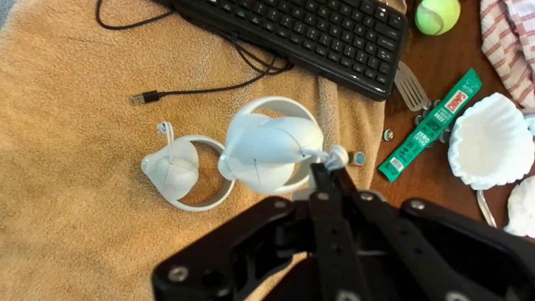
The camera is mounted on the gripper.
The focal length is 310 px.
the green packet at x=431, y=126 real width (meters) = 0.04
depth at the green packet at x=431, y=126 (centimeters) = 49
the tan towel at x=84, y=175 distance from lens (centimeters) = 35
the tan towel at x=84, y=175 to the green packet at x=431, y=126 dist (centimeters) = 49
